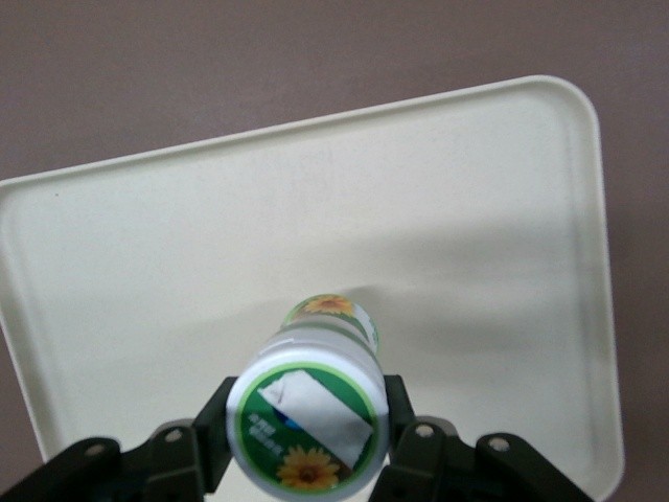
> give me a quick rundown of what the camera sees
A black gripper is holding a white container with a green, flower-decorated lid over an off-white rectangular tray on a brownish surface.
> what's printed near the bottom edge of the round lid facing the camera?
There's a yellow-orange flower printed there.
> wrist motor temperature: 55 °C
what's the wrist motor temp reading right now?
55 °C
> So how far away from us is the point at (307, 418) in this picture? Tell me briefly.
Estimated at 12.7 cm.
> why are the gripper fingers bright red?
They aren't red, the gripper fingers are black.
